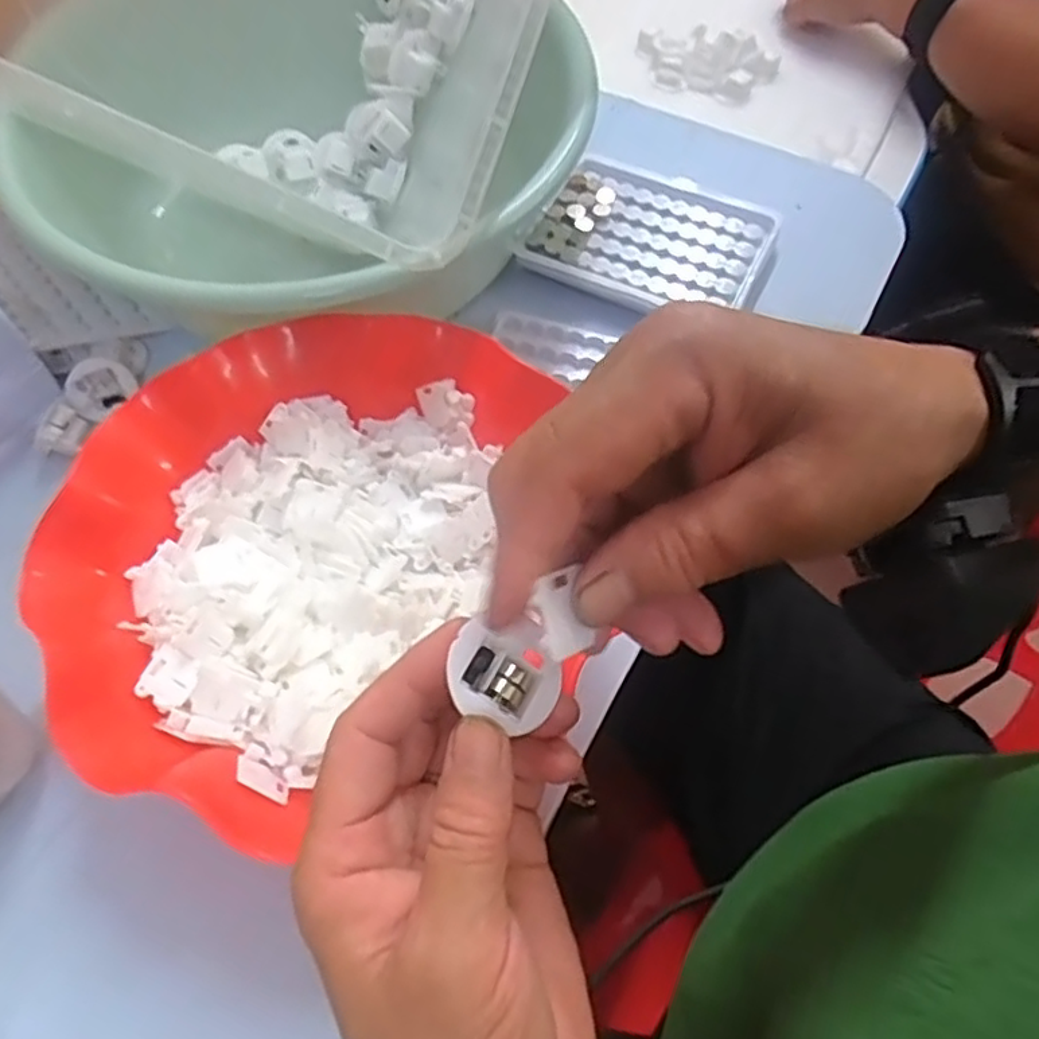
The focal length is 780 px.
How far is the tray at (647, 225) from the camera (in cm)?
45.3
